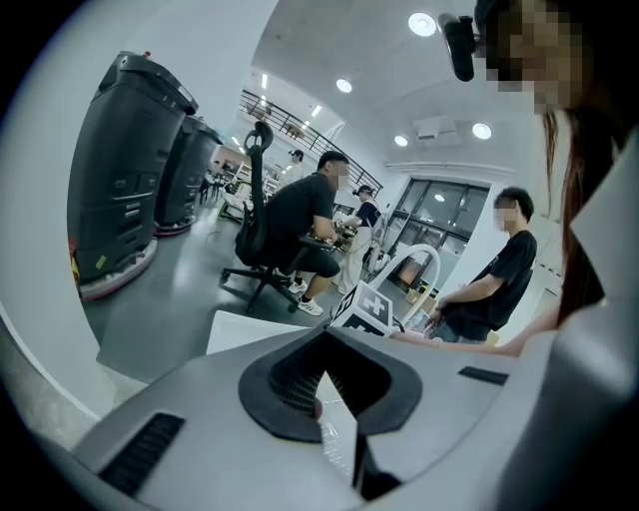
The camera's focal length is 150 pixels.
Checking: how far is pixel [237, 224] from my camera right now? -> 94.2 in
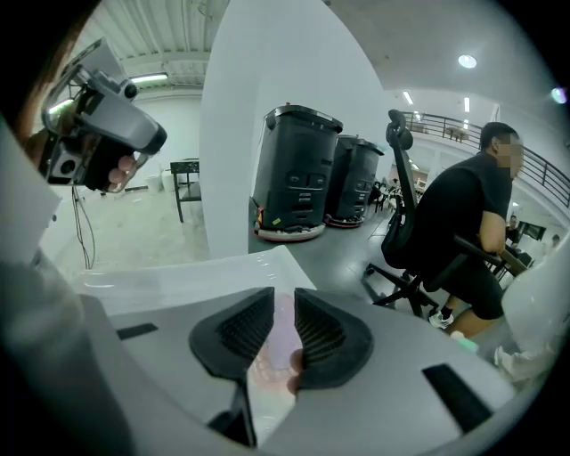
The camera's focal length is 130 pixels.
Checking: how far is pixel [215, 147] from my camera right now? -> 20.4 in
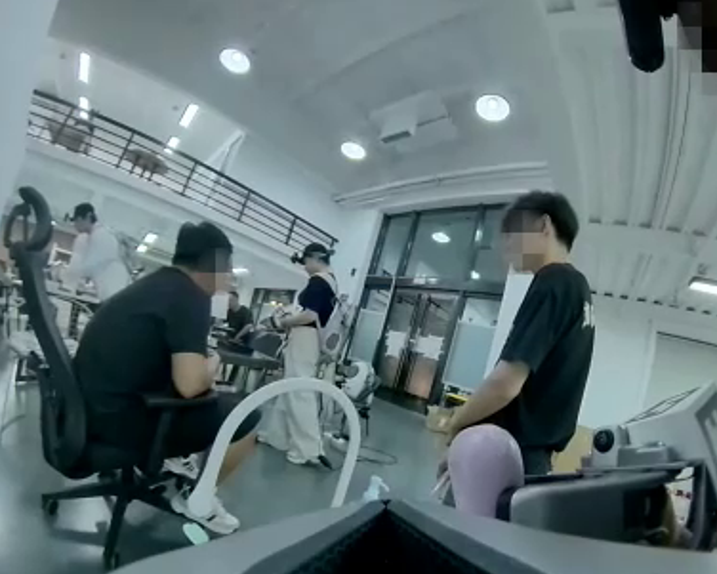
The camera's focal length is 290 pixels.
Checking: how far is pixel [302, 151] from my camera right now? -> 267.9 in
